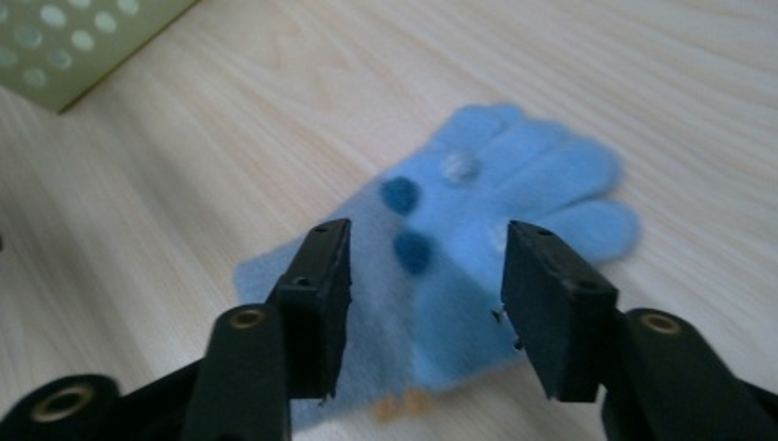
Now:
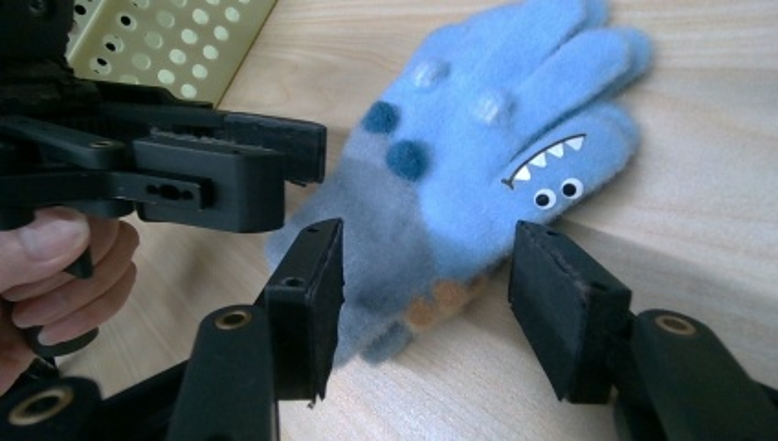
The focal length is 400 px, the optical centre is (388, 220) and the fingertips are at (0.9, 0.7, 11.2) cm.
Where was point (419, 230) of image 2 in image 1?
[405, 327]
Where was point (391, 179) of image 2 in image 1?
[393, 265]
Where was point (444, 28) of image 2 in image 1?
[474, 108]
